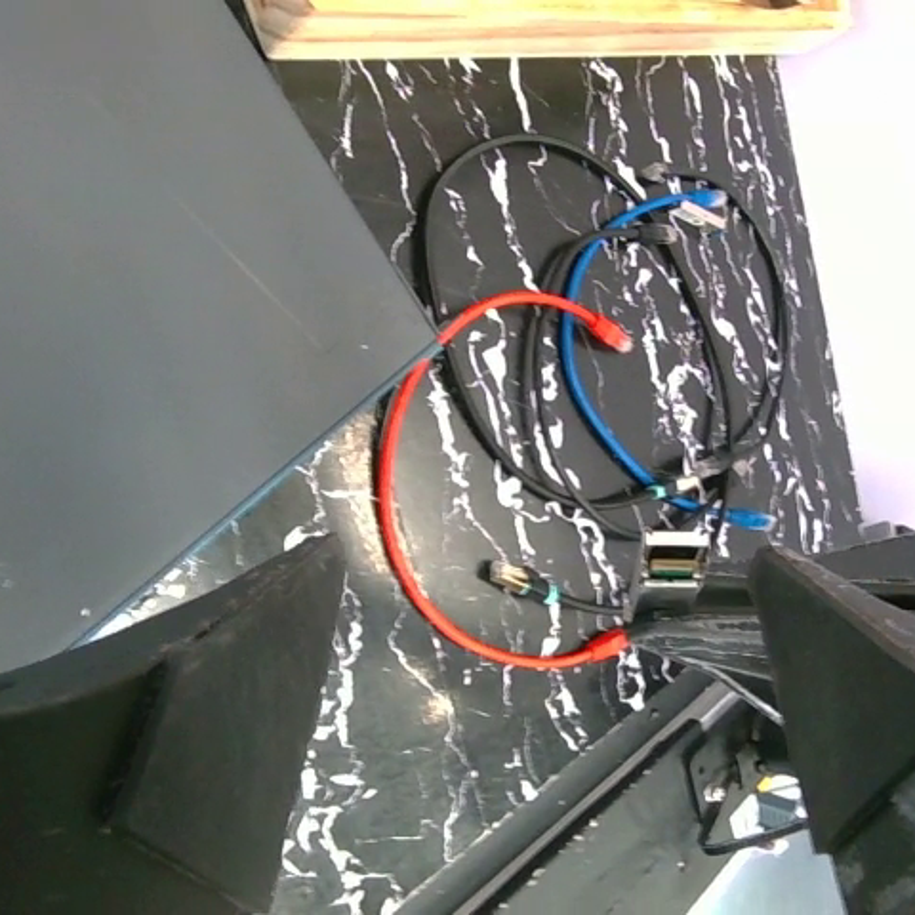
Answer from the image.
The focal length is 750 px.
The left/right displacement of the red plug at (603, 328) relative to the tool tip is 3 cm to the right.
The fingertips would come level with the red plug at (603, 328) after a forward move of 30 cm.
